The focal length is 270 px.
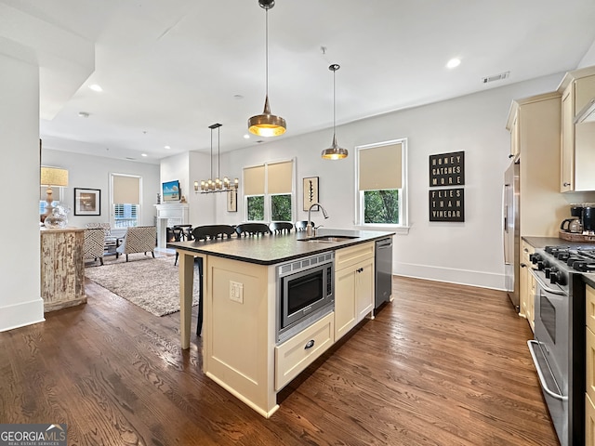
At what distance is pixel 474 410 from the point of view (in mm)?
1632

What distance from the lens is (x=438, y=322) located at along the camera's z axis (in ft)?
9.56

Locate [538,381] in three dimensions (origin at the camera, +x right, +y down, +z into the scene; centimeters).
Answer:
(168, 110, 189)

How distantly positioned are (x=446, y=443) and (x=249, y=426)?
1.04m

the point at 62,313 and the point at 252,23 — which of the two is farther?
the point at 62,313

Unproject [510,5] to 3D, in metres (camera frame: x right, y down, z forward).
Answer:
(1.89, -1.93, 2.40)

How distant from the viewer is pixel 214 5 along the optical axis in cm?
240

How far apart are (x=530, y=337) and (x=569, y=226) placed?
1.18m

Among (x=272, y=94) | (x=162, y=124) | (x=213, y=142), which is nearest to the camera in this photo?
(x=272, y=94)

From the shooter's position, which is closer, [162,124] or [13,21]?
[13,21]

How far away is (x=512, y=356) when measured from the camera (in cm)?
223

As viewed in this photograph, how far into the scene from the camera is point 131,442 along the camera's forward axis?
138 cm

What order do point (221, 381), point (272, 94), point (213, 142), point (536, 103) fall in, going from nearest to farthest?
point (221, 381), point (536, 103), point (272, 94), point (213, 142)

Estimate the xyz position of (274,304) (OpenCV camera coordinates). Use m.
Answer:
(-0.13, 0.48, 1.60)

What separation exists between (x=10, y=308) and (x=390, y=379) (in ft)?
12.2

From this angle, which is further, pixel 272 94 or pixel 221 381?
pixel 272 94

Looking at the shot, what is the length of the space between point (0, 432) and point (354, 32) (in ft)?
13.1

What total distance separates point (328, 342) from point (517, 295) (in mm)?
2465

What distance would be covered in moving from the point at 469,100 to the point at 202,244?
456 cm

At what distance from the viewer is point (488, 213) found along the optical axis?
13.7ft

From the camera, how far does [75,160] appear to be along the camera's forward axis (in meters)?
8.00

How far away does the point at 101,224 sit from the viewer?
27.4 ft

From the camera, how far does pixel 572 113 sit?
8.20 ft
